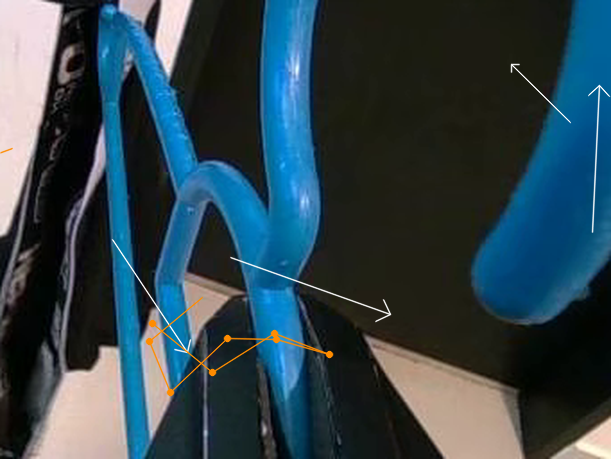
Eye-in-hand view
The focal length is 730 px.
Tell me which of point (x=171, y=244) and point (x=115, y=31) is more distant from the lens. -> point (x=115, y=31)
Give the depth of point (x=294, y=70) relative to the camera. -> 93 mm
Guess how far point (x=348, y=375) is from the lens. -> 81 mm
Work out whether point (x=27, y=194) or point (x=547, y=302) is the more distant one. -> point (x=27, y=194)
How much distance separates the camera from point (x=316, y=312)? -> 89 mm
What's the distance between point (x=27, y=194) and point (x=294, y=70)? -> 195 mm
